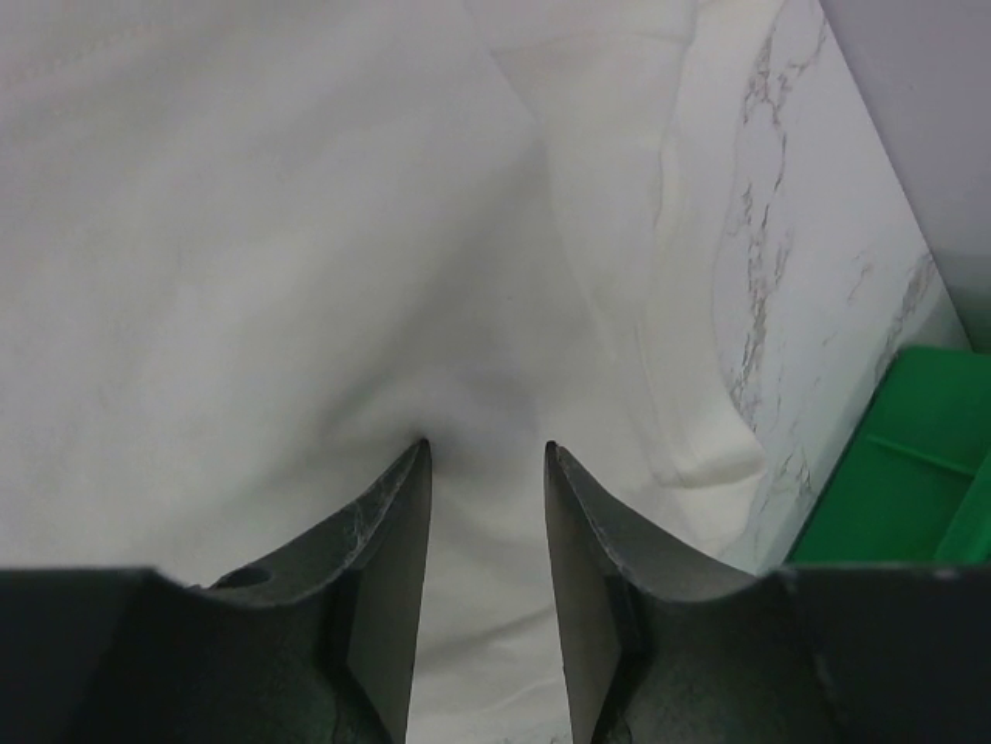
Input: If this photo were rotated a quarter turn clockwise, which part would the marble at (827, 282) end up in, bottom or top?
[A] top
[B] bottom
Output: [B] bottom
Input: The green tray at (906, 496) sits toward which compass direction, west or east, if this photo was taken with the camera level and looking south?
[A] west
[B] east
Output: [A] west
